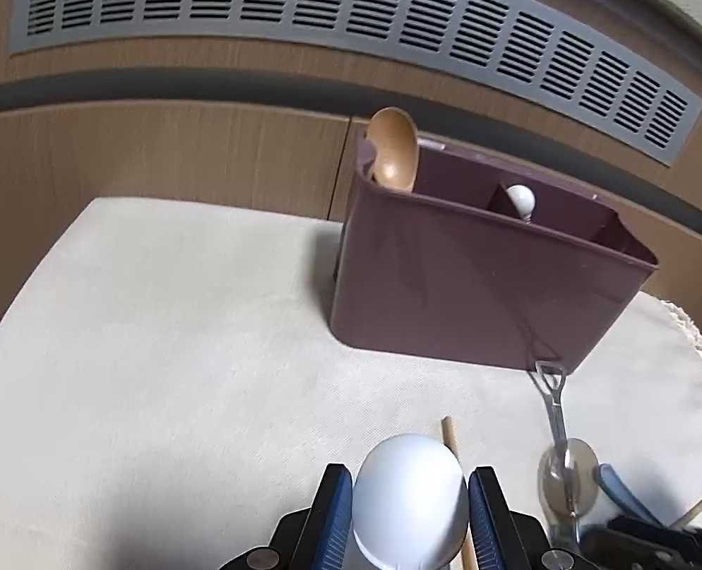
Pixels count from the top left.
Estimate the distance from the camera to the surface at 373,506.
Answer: It's 0.102 m away.
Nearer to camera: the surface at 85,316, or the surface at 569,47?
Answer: The surface at 85,316 is closest.
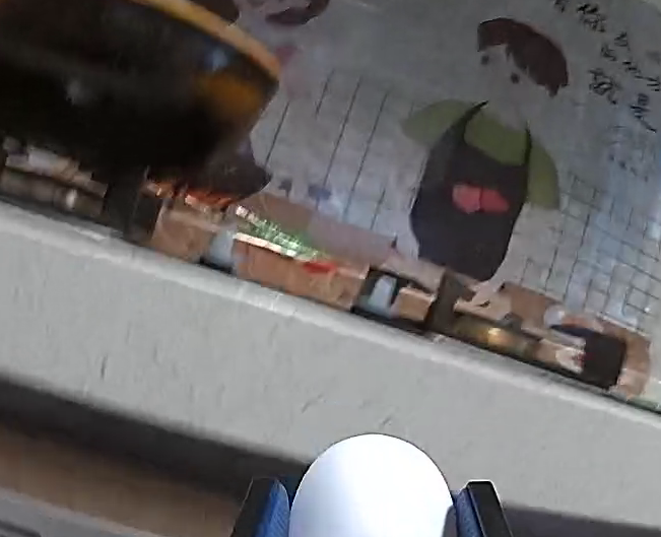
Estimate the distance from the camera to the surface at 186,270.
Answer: It's 0.210 m away.
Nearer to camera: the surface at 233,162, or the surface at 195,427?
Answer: The surface at 195,427 is closest.
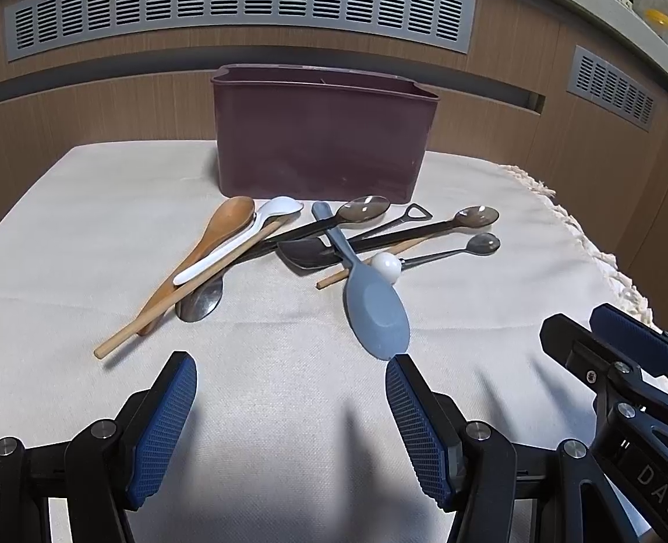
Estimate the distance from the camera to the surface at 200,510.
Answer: It's 0.117 m away.
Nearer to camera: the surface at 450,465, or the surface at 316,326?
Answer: The surface at 450,465 is closest.
